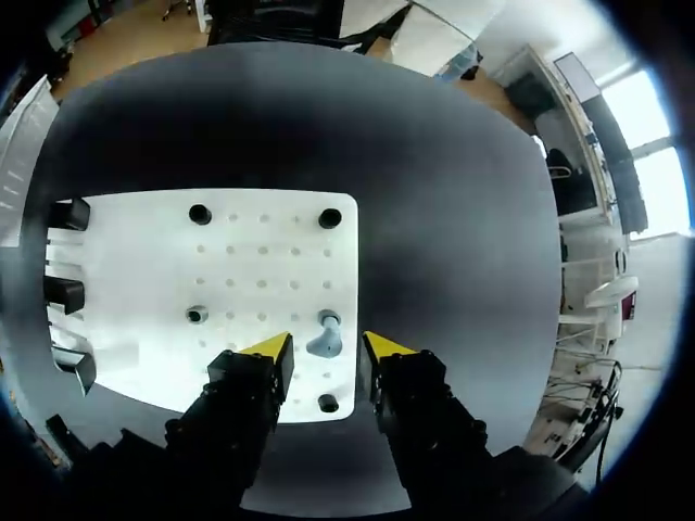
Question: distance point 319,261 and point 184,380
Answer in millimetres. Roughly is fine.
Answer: 126 millimetres.

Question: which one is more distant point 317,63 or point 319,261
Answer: Point 317,63.

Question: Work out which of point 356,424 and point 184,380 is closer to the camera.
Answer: Point 184,380.

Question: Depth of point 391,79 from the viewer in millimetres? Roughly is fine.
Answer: 185 millimetres.

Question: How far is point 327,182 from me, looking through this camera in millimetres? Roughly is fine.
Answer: 156 millimetres.

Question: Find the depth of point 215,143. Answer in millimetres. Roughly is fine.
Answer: 139 millimetres.

